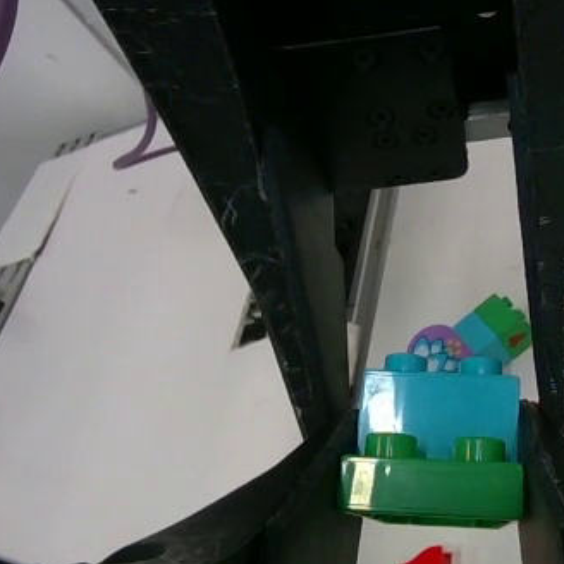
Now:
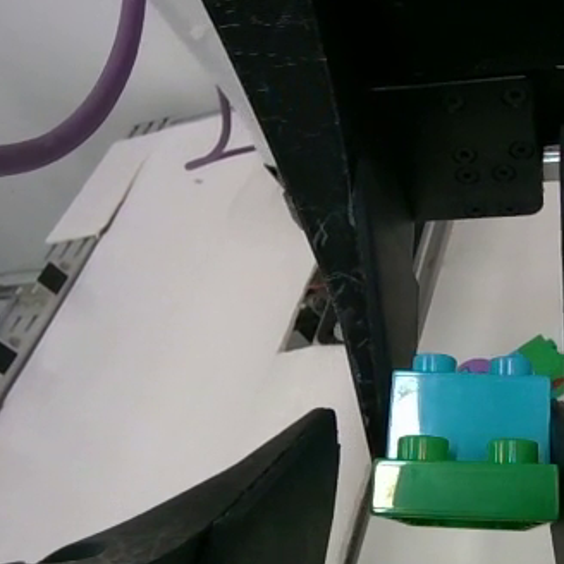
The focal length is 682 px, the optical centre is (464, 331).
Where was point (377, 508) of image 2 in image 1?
moved
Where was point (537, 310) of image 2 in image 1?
[490, 270]
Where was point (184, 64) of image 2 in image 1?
[105, 75]
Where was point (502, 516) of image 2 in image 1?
moved
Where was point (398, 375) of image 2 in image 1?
moved
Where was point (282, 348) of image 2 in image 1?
[236, 344]
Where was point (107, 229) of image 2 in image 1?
[41, 250]
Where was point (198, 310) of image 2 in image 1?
[144, 319]
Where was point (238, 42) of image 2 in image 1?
moved
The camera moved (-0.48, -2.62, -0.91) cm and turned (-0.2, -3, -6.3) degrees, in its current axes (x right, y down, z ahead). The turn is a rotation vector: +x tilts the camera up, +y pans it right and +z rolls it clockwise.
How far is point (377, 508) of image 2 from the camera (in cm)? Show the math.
Same point in image 1: it moved, so can't triangulate
Depth ≈ 12.2 cm
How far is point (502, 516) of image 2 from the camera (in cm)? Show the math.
Same point in image 1: it moved, so can't triangulate
Depth ≈ 11.9 cm
